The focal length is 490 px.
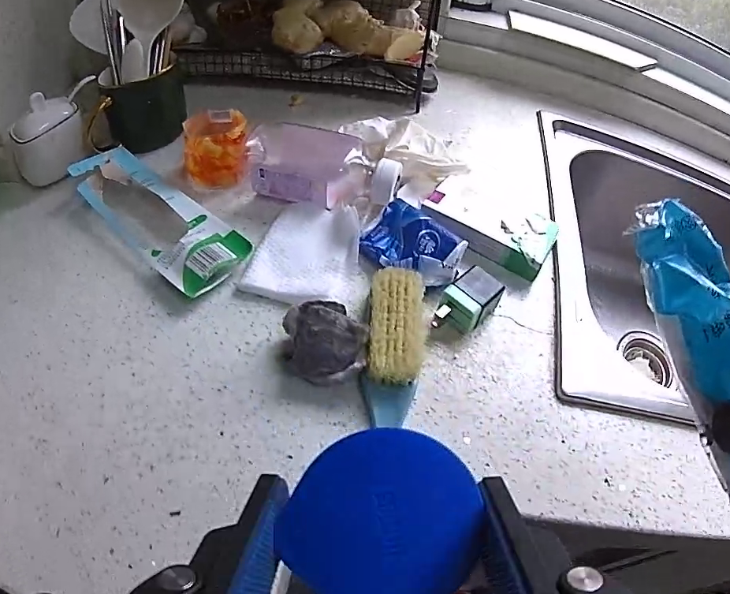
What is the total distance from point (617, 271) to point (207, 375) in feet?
1.98

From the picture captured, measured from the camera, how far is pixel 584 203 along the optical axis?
59.1cm

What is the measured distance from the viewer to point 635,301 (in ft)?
2.07

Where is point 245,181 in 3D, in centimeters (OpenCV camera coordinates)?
(-11.0, -10.9, 43.0)

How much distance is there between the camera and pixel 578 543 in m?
0.27

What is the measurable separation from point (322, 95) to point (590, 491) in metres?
0.49

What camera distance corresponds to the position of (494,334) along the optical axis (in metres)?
0.34

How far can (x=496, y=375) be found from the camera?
31.6 centimetres

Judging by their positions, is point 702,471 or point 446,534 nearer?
point 446,534

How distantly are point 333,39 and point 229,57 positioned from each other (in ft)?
0.41

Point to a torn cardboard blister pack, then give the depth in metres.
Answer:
(161, 226), 0.374 metres

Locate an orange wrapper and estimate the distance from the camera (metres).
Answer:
(212, 151), 0.388 metres

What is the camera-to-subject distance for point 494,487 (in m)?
0.10

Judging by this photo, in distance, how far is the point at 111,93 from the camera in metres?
0.39

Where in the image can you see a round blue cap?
[381, 529]

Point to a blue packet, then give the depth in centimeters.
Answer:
(409, 237), 36.2 centimeters

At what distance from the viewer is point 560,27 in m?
0.57

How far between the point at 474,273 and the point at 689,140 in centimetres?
52.1

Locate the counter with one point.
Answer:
(54,399)

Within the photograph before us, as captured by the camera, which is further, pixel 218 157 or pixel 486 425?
pixel 218 157

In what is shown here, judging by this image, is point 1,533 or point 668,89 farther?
point 668,89

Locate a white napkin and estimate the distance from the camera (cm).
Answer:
(303,257), 36.3 cm

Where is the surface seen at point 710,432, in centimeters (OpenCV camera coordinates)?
(12.3, 4.4, 13.4)
